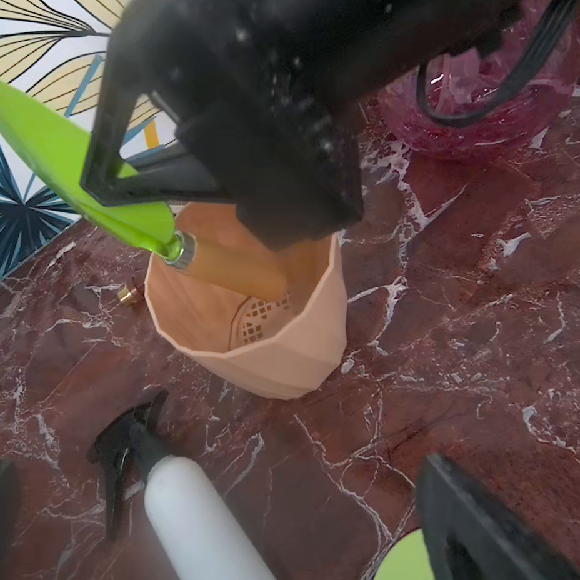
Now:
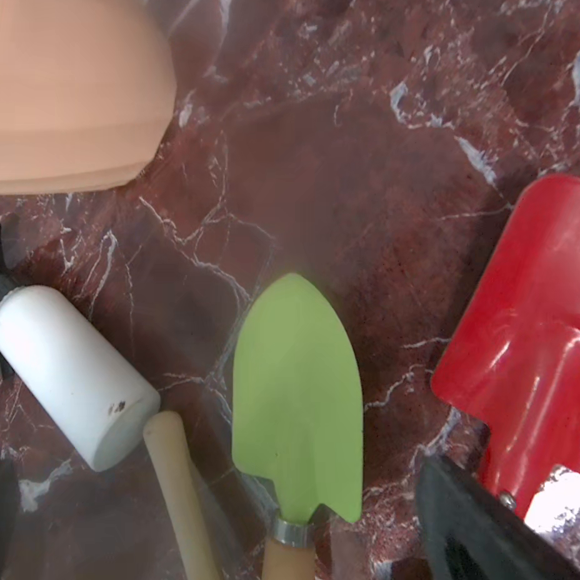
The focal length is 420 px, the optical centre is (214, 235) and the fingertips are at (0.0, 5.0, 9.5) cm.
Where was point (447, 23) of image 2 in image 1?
[565, 378]
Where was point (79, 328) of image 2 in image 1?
[227, 513]
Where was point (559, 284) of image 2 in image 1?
out of view
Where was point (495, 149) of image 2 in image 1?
out of view
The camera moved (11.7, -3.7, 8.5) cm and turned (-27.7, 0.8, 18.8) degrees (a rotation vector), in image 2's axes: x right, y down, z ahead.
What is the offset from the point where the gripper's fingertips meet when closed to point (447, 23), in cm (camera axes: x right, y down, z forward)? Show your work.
In image 1: (565, 378)
Lens distortion: small
Without the rotation = (565, 378) rotated by (27.7, -0.8, -18.8) degrees = (556, 52)
Shift in x = 556 - 447 = 109 px
Pixels from centre = 556 - 214 = 342 px
Depth = (focal length * move right - pixels from centre * move ahead) / shift = (420 * 11.7 - 342 * 8.5) / 109 = (4914 - 2907) / 109 = 2007 / 109 = 18.4 cm
Right of the camera ~ 10.3 cm
Down from the camera ~ -8.7 cm
From the fingertips = (right, down, depth) - fingertips = (10.3, -8.7, 18.4) - (0.0, 5.0, 9.5) = (10.3, -13.7, 8.9) cm
Between the fingers? no
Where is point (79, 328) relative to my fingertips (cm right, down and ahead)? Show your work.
In image 1: (227, 513)
Lens distortion: small
Without the rotation = (227, 513) rotated by (27.7, -0.8, -18.8) degrees = (264, 266)
Shift in x = 264 - 79 = 185 px
Pixels from centre = 264 - 214 = 50 px
Depth = (focal length * move right - pixels from centre * move ahead) / shift = (420 * 11.7 - 50 * 8.5) / 185 = (4914 - 425) / 185 = 4489 / 185 = 24.3 cm
Right of the camera ~ -7.8 cm
Down from the camera ~ 5.0 cm
From the fingertips = (right, down, depth) - fingertips = (-7.8, 5.0, 24.3) - (0.0, 5.0, 9.5) = (-7.8, 0.0, 14.8) cm
Between the fingers? no
